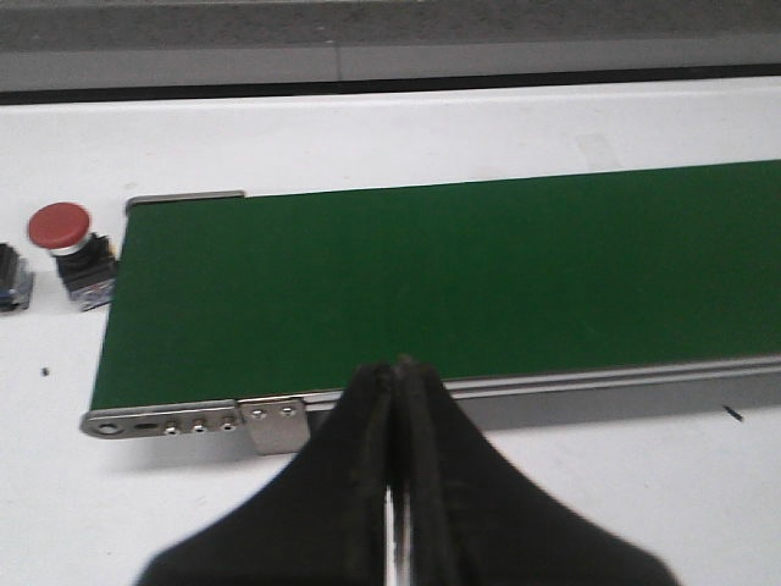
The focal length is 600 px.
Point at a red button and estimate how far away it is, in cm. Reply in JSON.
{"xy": [57, 225], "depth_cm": 37.7}
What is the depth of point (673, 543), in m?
0.34
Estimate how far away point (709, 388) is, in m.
0.40
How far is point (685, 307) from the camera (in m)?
0.35
